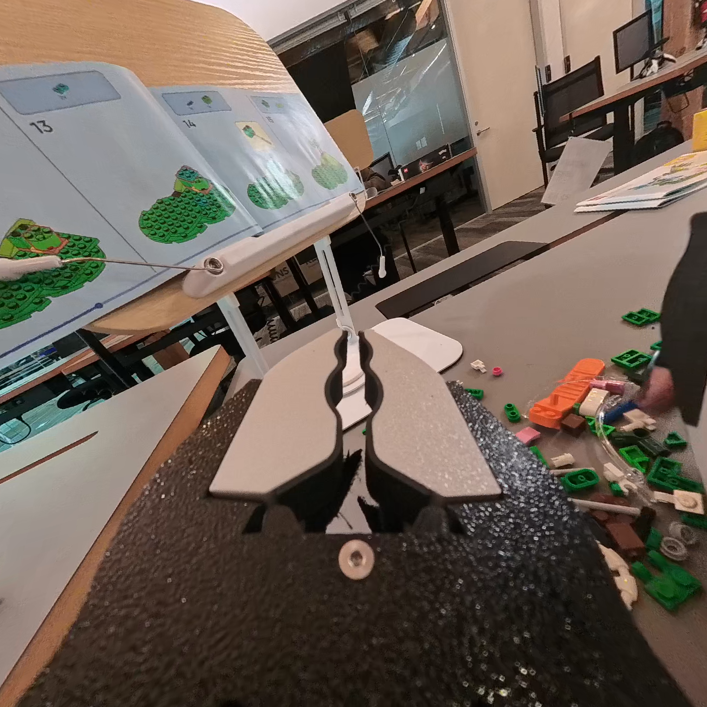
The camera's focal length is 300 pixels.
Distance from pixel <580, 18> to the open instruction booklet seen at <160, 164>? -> 532.5 cm
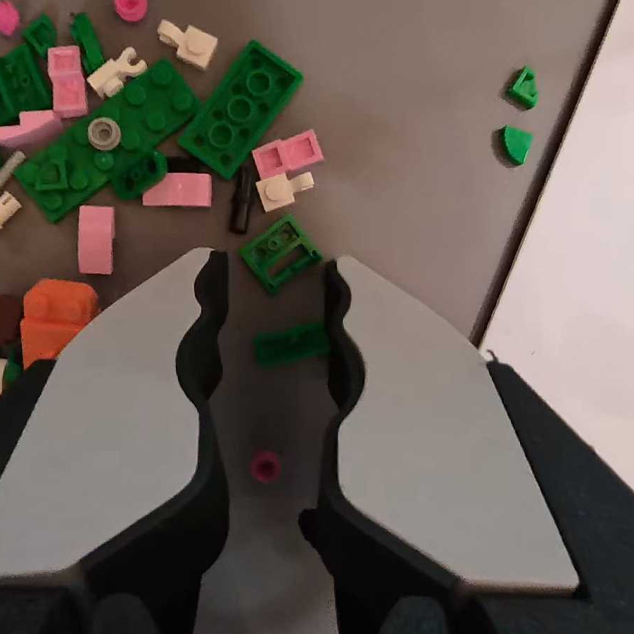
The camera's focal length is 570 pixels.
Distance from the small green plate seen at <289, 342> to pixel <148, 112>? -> 6.7 cm
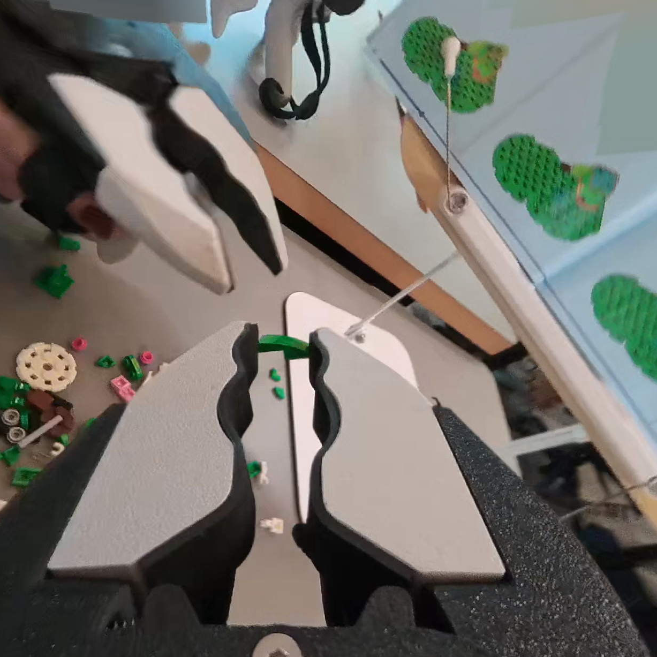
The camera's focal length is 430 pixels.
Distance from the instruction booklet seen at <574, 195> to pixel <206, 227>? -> 20.2 cm
